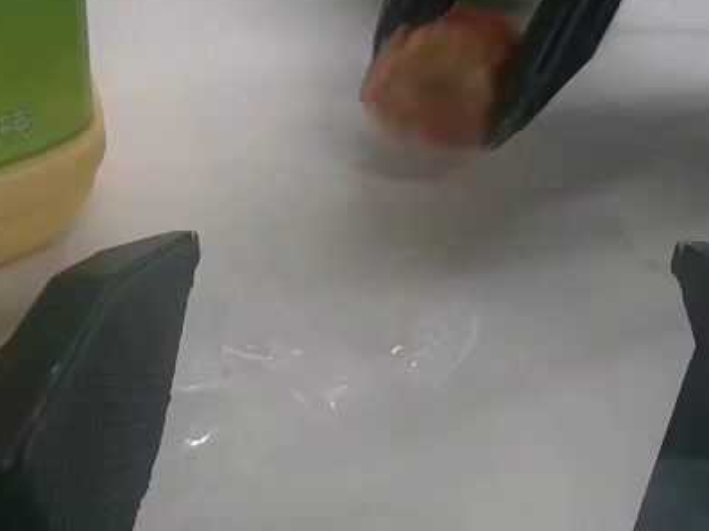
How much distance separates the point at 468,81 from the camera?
19.3cm

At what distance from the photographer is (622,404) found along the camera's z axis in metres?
0.192

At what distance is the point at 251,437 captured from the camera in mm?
170

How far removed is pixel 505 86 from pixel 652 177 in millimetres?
94

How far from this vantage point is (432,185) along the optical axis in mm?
228

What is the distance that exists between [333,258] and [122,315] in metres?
0.131

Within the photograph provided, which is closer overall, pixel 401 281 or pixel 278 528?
pixel 278 528

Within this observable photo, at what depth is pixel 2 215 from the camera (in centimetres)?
15.0

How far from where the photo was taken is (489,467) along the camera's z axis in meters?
0.175

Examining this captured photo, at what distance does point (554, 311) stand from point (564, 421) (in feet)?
0.112

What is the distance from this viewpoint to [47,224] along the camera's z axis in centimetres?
16.2

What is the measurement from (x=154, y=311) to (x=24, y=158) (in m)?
0.075

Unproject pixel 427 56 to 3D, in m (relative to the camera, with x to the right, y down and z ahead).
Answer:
(0.020, -0.059, 0.196)

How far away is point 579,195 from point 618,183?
2.0 cm

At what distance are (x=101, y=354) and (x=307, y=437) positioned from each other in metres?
0.106

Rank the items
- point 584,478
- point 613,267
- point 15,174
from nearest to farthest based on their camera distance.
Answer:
1. point 15,174
2. point 584,478
3. point 613,267

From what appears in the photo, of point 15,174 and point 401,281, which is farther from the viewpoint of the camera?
point 401,281

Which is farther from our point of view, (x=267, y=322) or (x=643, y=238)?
(x=643, y=238)

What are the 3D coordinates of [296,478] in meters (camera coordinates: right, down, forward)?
(-0.013, 0.049, 0.165)

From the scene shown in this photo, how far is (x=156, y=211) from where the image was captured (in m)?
0.204

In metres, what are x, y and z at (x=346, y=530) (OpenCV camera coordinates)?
(-0.002, 0.058, 0.159)

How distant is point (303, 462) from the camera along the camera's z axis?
0.168 m

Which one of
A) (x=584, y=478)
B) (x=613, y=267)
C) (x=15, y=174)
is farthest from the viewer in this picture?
(x=613, y=267)
